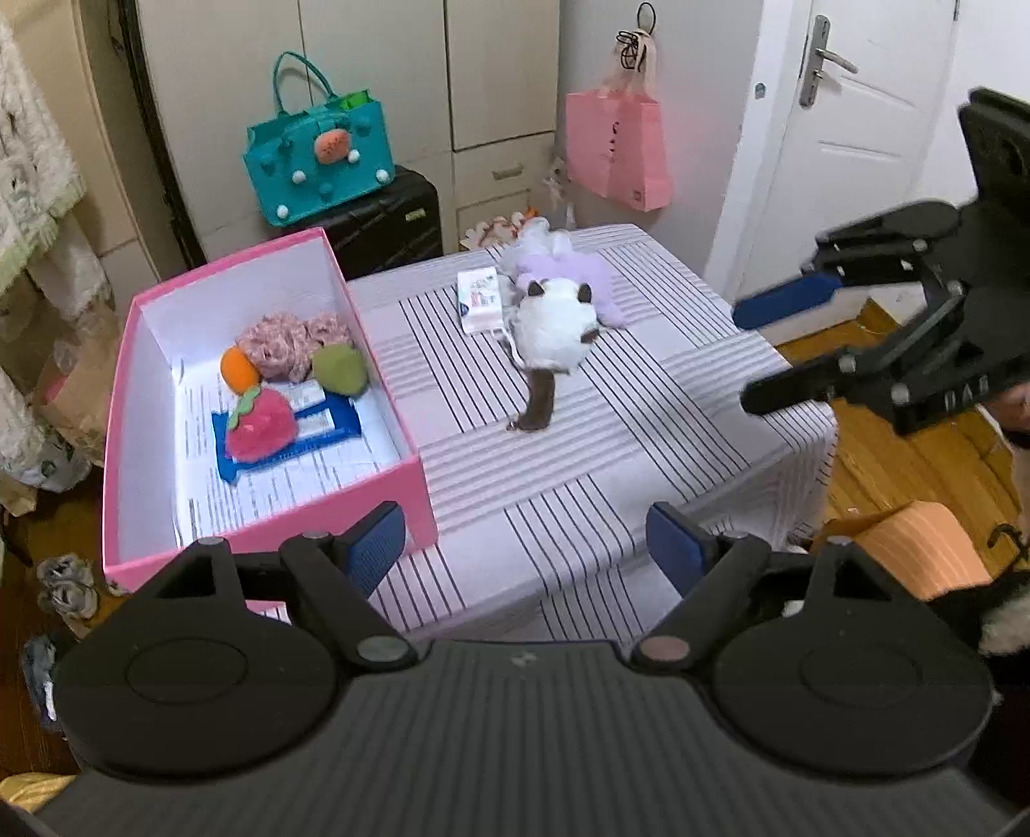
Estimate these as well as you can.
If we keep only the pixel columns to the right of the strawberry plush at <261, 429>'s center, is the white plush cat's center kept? Yes
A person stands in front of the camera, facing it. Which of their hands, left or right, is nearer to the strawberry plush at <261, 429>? Right
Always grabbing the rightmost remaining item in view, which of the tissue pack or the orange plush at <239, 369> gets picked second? The orange plush
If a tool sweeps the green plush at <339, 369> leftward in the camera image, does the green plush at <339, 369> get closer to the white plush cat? No
